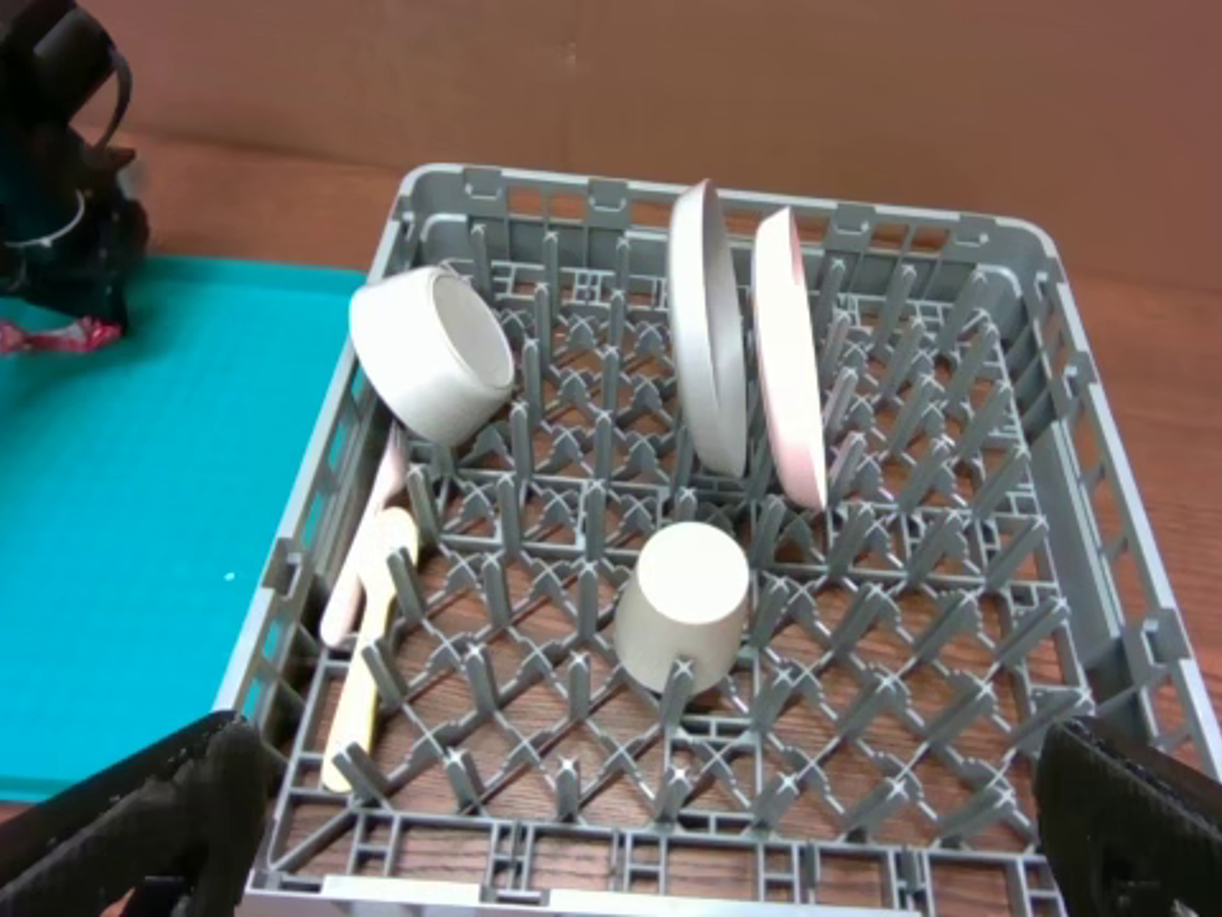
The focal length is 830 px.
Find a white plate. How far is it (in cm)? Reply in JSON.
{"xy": [703, 309], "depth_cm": 42.9}
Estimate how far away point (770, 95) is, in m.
0.667
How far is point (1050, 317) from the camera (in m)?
0.599
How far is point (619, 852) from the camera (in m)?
0.443
